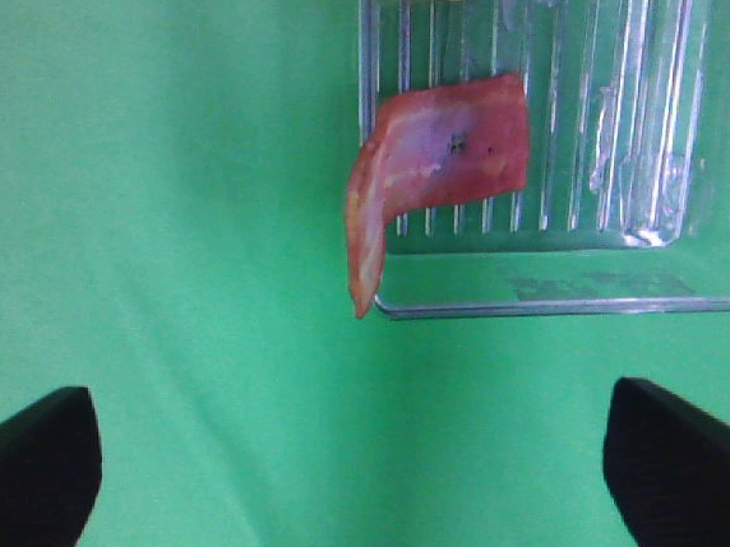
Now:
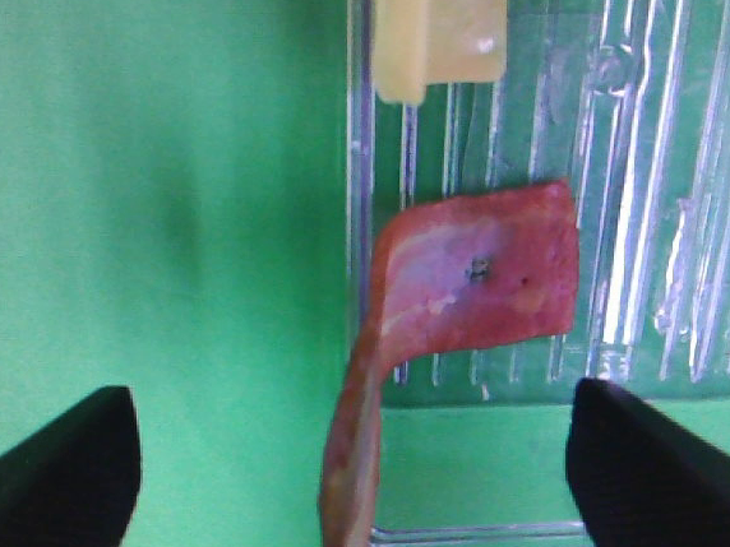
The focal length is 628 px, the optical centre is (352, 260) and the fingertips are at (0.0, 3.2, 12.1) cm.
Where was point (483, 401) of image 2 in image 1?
[463, 249]
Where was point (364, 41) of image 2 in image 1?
out of view
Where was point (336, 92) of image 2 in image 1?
[351, 11]
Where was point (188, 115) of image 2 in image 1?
[246, 30]
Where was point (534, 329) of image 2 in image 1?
[498, 186]
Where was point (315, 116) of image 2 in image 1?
[336, 29]
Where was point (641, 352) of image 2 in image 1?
[581, 209]
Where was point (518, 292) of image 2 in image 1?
[486, 158]
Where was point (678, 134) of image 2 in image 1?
[599, 36]
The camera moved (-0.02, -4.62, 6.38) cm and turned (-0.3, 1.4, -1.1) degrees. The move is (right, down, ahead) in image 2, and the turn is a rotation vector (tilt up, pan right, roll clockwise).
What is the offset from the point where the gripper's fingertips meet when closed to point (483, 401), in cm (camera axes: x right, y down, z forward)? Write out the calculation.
Same point in image 1: (463, 249)
Lens distortion: small
With the camera's turn undone = (463, 249) rotated by (0.3, -1.4, 1.1) degrees = (447, 248)
Parallax in y = 248 - 401 = -153 px
Pixels from centre = 248 - 260 = -12 px
Depth = (focal length * move down - pixels from centre * move ahead) / parallax = (628 * (-4.62) - (-12) * 6.38) / (-153) = (-2901.36 - (-76.56)) / (-153) = -2824.8 / (-153) = 18.5 cm
Right of the camera = (x - centre x) * depth / focal length = (483 - 352) * 18.5 / 628 = 3.9 cm
Down from the camera = (y - centre y) * depth / focal length = (401 - 260) * 18.5 / 628 = 4.2 cm
Offset = (right, down, depth) - fingertips = (3.9, 4.2, 18.5) - (0.0, 3.2, 12.1) = (3.9, 1.0, 6.4) cm
Between the fingers? no
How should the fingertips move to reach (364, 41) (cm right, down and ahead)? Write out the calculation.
Same point in image 1: out of view, so can't triangulate
Depth by eye: about 15.2 cm
Right of the camera = (x - centre x) * depth / focal length = (364 - 352) * 15.2 / 628 = 0.3 cm
Down from the camera = (y - centre y) * depth / focal length = (41 - 260) * 15.2 / 628 = -5.3 cm
Offset = (right, down, depth) - fingertips = (0.3, -5.3, 15.2) - (0.0, 3.2, 12.1) = (0.3, -8.5, 3.1) cm
Between the fingers? no
